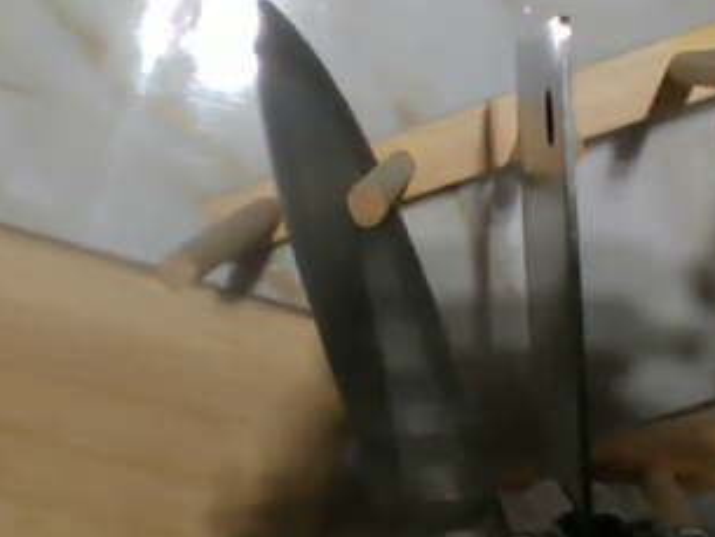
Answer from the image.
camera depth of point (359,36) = 33.4 centimetres
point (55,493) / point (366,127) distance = 14.8 centimetres
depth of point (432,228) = 34.2 centimetres
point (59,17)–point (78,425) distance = 12.4 centimetres
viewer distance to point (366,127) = 33.7 centimetres
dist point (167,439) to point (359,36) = 13.9 centimetres
